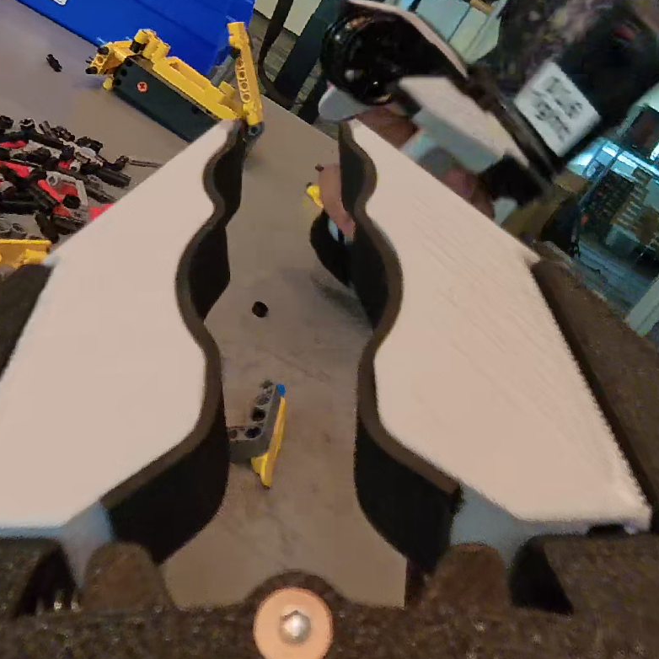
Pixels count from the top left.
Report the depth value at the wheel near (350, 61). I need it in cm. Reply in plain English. Close to 22.4 cm.
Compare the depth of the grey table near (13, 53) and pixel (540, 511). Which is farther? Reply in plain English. the grey table near (13, 53)
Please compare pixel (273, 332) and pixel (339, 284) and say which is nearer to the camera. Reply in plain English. It looks like pixel (273, 332) is nearer.
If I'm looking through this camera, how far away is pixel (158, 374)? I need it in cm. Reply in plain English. Its depth is about 7.9 cm.
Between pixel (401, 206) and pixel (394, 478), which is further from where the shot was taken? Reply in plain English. Looks like pixel (401, 206).
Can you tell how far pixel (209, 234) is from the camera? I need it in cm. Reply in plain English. The depth is 9.9 cm.
